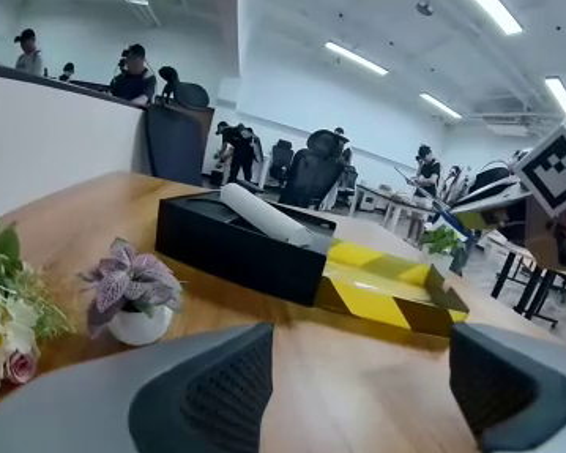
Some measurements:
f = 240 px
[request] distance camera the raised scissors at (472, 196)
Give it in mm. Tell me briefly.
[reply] Maybe 245 millimetres.
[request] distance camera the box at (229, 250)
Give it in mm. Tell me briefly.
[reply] Maybe 333 millimetres.
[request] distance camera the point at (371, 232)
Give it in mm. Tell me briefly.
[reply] Maybe 796 millimetres.
